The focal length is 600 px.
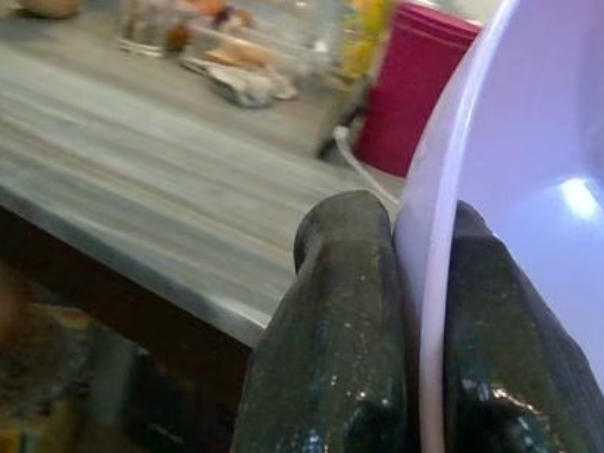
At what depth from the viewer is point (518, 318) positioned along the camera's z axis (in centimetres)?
6.1

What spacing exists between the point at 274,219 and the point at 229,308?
113 mm

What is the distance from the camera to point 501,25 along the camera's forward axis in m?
0.067

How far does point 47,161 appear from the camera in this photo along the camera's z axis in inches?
16.32

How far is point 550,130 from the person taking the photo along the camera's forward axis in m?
0.121

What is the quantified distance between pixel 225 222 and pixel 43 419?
728 mm

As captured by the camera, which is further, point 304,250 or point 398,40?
point 398,40

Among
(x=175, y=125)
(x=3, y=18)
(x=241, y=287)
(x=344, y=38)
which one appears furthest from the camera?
(x=344, y=38)

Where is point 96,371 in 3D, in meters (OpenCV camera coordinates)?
(-0.342, 0.238, 1.026)

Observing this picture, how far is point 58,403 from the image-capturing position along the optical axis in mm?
962

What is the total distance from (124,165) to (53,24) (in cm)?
40.4

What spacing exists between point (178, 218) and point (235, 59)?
398 mm

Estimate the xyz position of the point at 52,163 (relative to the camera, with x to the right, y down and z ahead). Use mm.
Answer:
(-171, -44, 412)

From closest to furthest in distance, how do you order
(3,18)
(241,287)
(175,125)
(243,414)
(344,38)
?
(243,414) → (241,287) → (175,125) → (3,18) → (344,38)

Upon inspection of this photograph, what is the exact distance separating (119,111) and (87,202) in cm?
18.2

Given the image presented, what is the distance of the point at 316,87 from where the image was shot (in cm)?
82.2

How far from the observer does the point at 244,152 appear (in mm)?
531

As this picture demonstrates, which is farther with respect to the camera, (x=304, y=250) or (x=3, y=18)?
(x=3, y=18)

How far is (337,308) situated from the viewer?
6.1 cm

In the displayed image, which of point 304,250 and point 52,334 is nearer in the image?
point 304,250

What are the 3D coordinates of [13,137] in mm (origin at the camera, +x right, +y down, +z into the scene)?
(-207, -65, 432)

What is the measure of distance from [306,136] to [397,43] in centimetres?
13.7

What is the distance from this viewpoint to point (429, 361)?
2.46 inches
